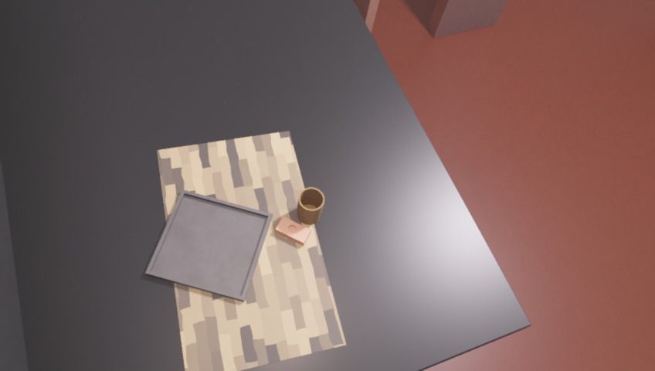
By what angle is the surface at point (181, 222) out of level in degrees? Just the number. 0
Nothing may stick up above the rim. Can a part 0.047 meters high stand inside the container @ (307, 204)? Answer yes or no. Yes
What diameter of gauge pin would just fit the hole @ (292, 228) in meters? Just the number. 0.018
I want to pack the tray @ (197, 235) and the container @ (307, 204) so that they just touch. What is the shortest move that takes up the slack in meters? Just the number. 0.053
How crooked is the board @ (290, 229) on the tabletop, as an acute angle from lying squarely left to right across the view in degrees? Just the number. 25
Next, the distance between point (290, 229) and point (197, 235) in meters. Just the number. 0.196
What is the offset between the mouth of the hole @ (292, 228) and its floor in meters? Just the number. 0.007
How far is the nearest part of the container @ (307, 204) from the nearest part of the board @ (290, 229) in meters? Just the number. 0.011
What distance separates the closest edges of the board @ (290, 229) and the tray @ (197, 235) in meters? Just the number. 0.016
